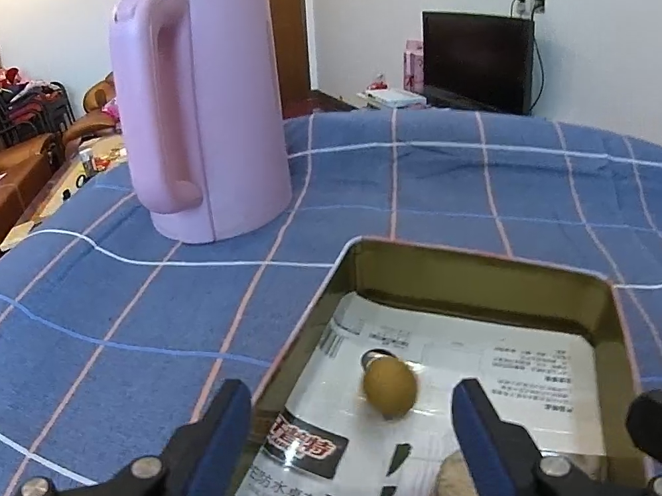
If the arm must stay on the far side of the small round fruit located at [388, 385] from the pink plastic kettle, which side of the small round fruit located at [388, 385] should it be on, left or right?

Right

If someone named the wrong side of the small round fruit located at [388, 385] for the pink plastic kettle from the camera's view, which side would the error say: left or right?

Right

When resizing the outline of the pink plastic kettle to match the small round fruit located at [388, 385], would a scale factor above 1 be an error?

Yes

